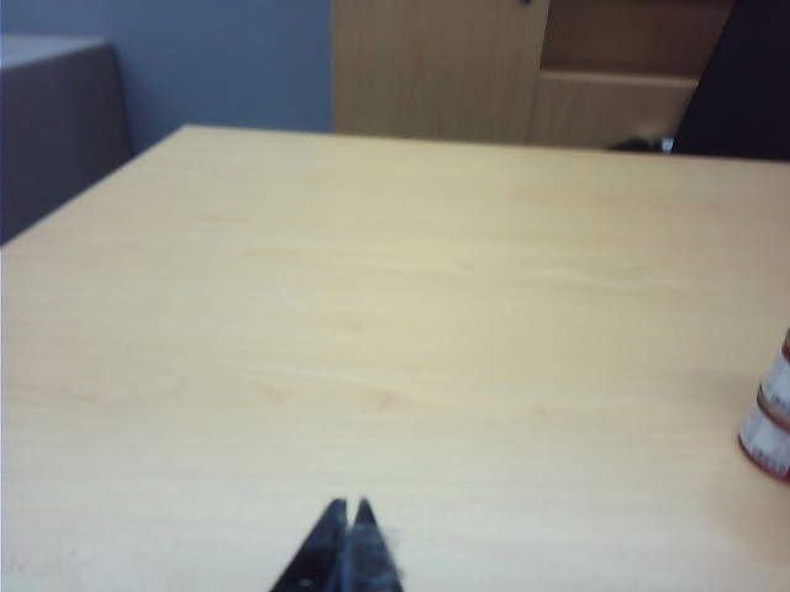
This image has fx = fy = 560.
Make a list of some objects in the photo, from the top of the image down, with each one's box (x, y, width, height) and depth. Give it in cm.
1. wooden cabinet: [332, 0, 401, 147]; 151.4 cm
2. black chair: [672, 0, 118, 160]; 124.9 cm
3. gray sofa: [0, 35, 131, 208]; 177.2 cm

